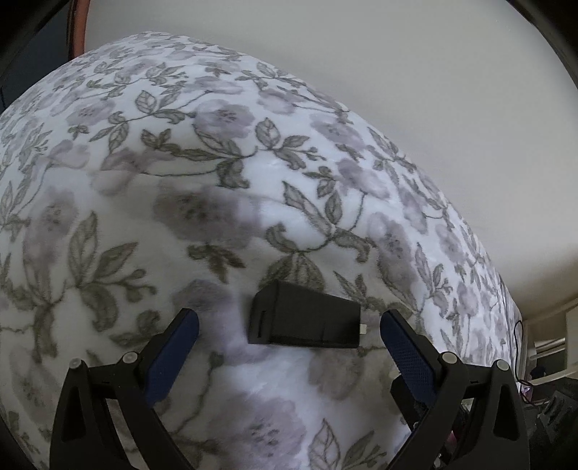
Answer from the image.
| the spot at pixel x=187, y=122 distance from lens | 17 cm |
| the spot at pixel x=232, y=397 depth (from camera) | 10 cm |
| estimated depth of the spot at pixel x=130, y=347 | 9 cm |
